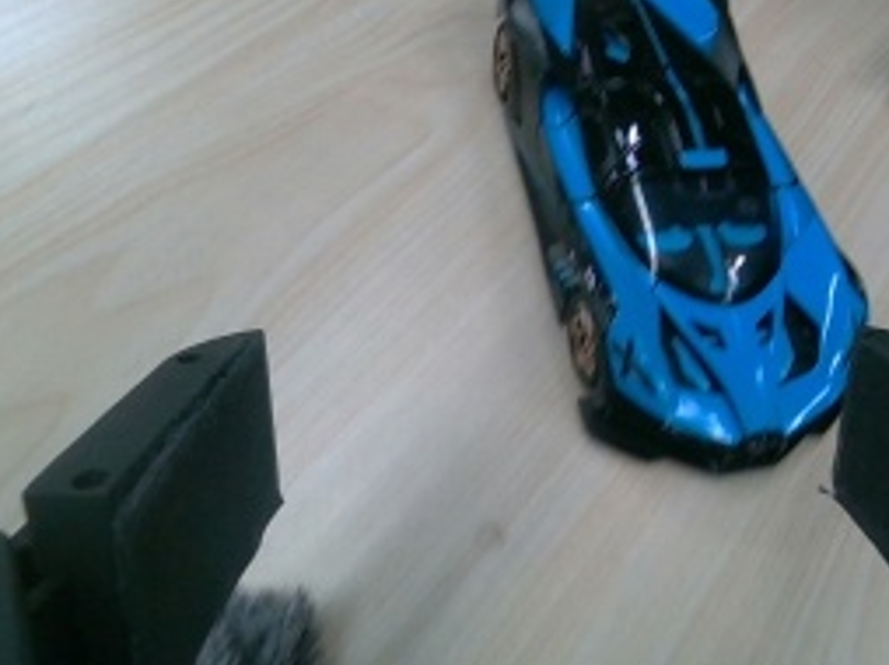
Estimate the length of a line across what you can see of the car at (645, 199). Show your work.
Physical size ≈ 6.6 cm
Edge pixels: (536, 229), (790, 161)
Size in pixels = √((790 − 536)² + (229 − 161)²) = 263 px
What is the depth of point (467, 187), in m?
0.206
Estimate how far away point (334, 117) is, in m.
0.211
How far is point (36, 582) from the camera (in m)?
0.062
